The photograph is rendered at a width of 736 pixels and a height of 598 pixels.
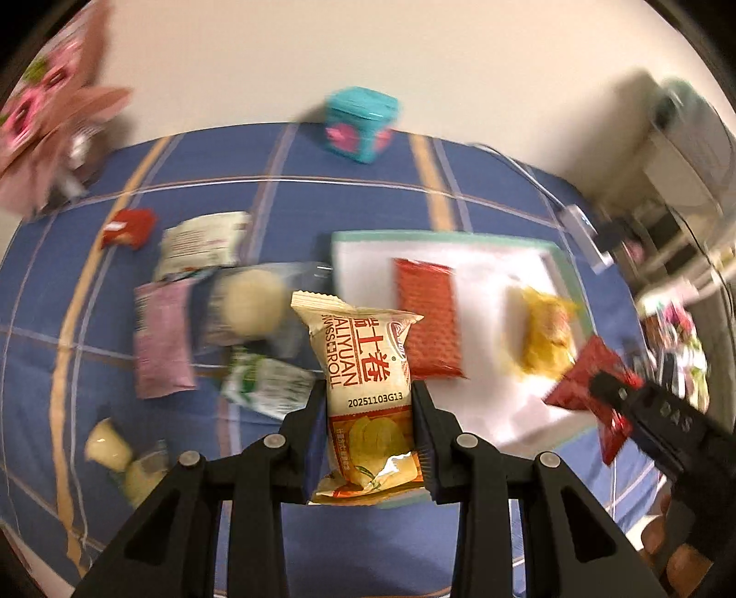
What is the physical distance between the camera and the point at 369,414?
0.10m

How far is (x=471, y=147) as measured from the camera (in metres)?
0.42

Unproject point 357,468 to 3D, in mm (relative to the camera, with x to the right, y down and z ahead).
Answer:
(-4, 58, 96)

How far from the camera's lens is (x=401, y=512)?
187 millimetres

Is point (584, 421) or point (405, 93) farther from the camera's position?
point (405, 93)

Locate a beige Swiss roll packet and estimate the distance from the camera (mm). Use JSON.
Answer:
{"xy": [364, 368], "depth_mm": 108}

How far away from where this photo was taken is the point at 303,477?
0.07 meters

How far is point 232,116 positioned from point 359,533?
1.845ft

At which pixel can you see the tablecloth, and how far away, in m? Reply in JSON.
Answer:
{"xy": [322, 193], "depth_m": 0.304}

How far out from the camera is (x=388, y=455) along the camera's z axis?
9.7 centimetres

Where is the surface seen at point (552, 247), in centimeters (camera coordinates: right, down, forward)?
(24.7, -9.1, 31.0)

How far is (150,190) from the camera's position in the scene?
27.2cm

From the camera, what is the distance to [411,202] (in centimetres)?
32.0

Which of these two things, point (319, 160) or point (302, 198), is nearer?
point (302, 198)

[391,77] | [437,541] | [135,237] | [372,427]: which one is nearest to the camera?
[372,427]

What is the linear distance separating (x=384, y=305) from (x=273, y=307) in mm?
100

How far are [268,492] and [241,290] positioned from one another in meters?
0.18

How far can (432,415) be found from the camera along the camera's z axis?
9.1 centimetres

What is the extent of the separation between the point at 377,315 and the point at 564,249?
15.57 inches
